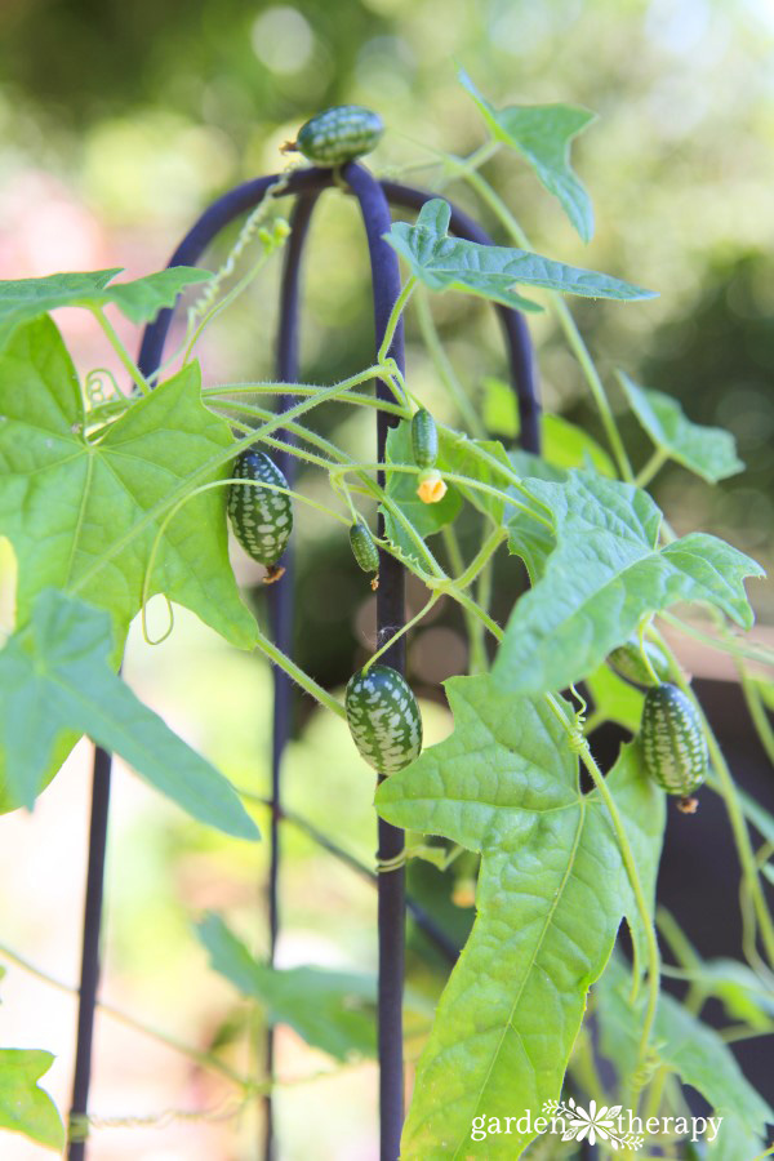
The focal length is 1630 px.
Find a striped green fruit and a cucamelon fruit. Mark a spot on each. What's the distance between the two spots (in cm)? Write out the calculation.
Striped green fruit: pixel (674, 742), depth ~ 35.3 cm
Cucamelon fruit: pixel (261, 510), depth ~ 33.6 cm
Difference in the image plane ~ 10.1 cm
Depth difference = 35.3 - 33.6 = 1.7 cm
Total distance = sqrt(difference in the image plane**2 + depth difference**2) = sqrt(10.1**2 + 1.7**2) = 10.2 cm
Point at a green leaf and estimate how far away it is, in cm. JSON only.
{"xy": [493, 265], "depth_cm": 31.2}
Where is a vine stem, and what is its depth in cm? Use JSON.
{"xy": [635, 892], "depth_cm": 34.5}
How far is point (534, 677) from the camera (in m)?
0.274
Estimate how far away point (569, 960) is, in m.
0.332
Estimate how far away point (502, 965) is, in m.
0.329
